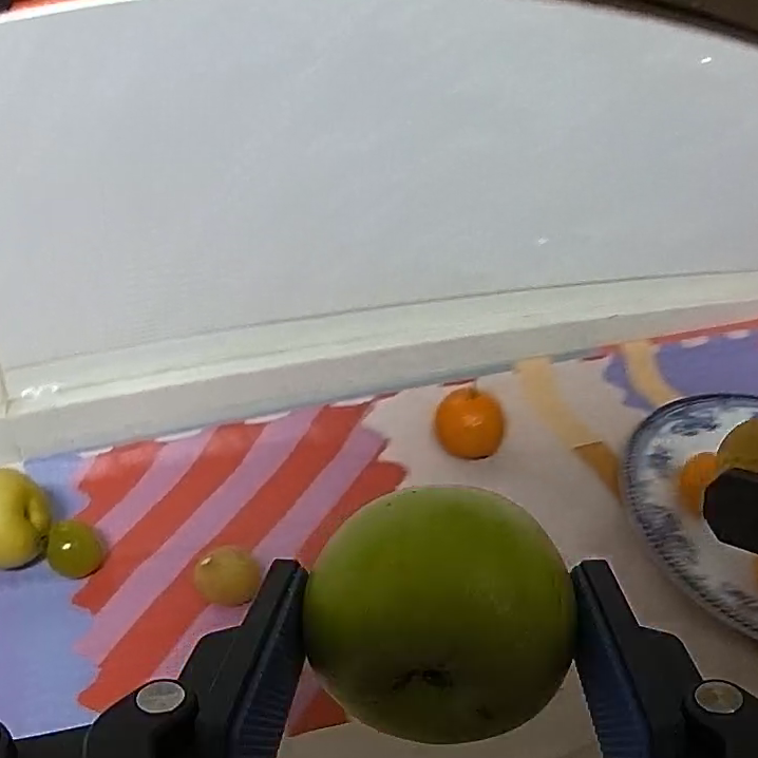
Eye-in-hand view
Measuring in pixels up from the bottom edge of the photo, is the orange near (466, 418) at a greater height than the green apple near (442, 599)?
yes

If you rotated this photo by 180 degrees, would the green apple near (442, 599) be the higher of the two, compared with the orange near (466, 418)?
yes

